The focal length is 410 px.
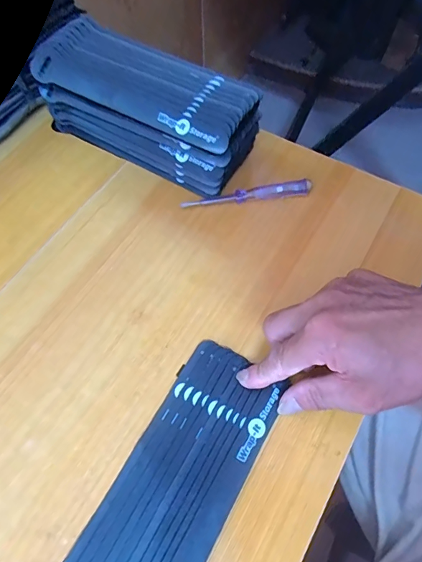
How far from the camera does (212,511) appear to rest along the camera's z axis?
0.269 metres

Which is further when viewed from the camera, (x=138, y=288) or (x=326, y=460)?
(x=138, y=288)

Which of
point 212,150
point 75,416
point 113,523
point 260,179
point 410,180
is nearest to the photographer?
point 113,523

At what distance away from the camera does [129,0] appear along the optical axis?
0.703 m

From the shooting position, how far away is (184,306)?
1.117 feet

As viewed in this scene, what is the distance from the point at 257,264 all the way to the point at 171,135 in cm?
13.2

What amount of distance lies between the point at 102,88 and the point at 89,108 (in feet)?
0.079

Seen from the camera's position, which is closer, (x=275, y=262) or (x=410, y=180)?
(x=275, y=262)

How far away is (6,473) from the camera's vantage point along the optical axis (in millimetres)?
282

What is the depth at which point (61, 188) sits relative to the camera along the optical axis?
402mm

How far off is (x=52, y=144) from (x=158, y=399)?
288 millimetres

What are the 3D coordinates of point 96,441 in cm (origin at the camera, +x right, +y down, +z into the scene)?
(-8.1, 11.3, 29.0)

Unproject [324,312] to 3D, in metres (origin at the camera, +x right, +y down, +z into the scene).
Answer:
(0.069, 0.019, 0.253)

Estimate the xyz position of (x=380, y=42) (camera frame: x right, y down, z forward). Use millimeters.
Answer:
(454, -638, 1104)

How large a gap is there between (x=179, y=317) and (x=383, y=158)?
1.052 metres

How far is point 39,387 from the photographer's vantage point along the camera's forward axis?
1.017 feet

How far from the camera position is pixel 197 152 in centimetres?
35.2

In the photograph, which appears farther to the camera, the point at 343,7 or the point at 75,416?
the point at 343,7

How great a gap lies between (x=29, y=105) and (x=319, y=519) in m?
0.458

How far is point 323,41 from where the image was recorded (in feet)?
3.836

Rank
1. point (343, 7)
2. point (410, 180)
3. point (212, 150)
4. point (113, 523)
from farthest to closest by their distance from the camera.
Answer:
point (410, 180), point (343, 7), point (212, 150), point (113, 523)

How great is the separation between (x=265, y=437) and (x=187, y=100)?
0.276 meters

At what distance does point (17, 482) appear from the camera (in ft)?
0.917
